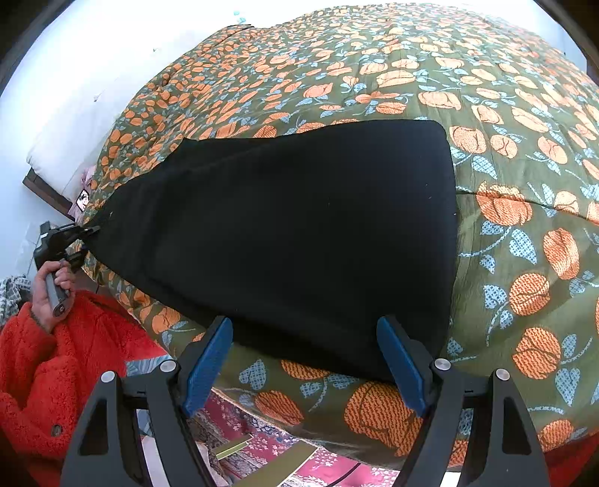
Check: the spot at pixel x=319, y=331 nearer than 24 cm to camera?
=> Yes.
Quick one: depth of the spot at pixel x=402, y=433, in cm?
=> ~7.7 cm.
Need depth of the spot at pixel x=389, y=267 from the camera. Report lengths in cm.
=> ~11.2 cm.
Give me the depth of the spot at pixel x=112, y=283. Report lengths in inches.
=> ~11.3 in.
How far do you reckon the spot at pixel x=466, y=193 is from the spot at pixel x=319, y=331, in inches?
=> ~5.1 in.
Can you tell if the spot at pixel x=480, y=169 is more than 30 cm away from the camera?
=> No.
